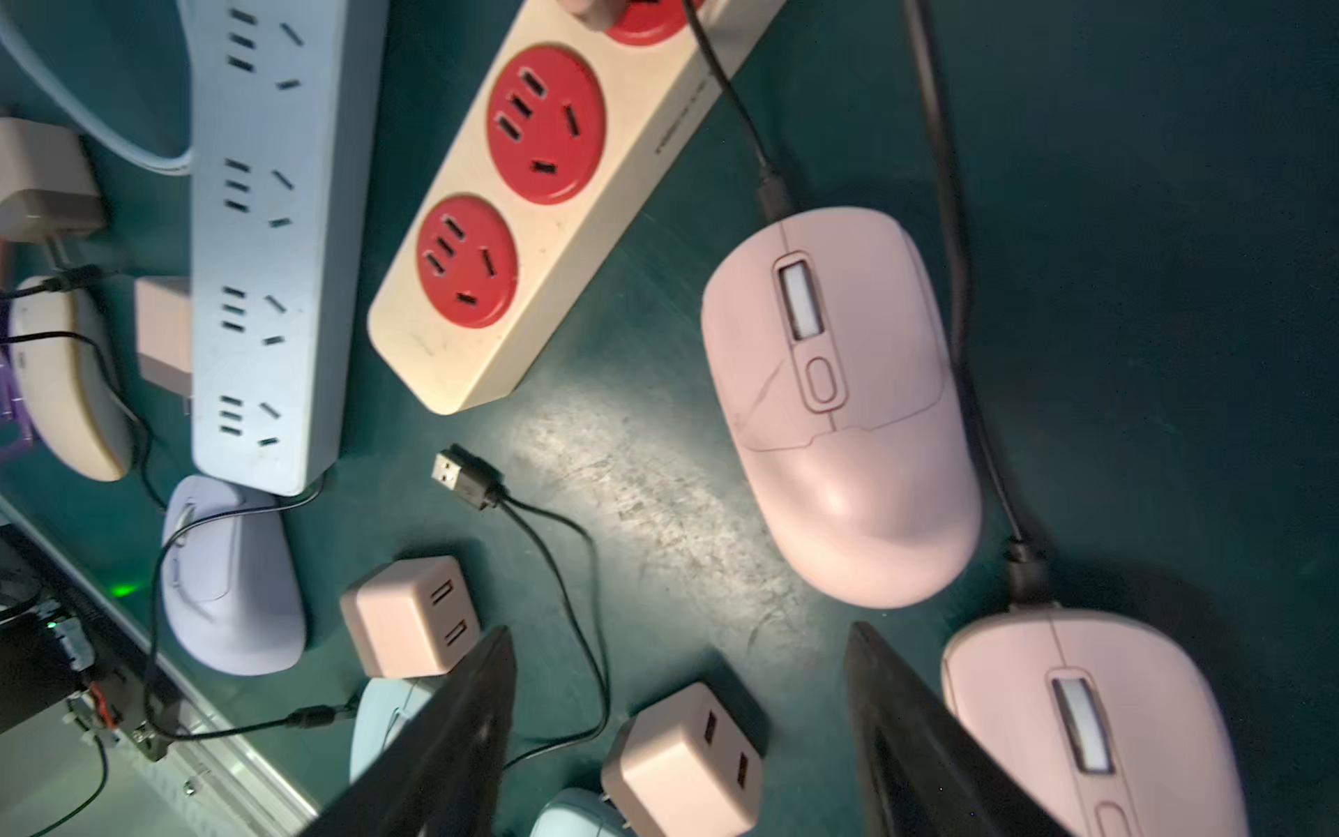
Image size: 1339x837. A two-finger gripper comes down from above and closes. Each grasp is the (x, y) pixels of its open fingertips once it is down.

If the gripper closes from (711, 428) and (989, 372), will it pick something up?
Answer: Yes

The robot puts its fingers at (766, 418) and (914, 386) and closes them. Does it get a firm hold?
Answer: No

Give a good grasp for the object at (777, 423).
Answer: [[715, 437], [986, 365]]

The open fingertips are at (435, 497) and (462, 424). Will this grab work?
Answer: Yes

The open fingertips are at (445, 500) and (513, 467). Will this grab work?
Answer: No

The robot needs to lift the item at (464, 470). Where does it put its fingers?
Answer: [[466, 518], [489, 448]]

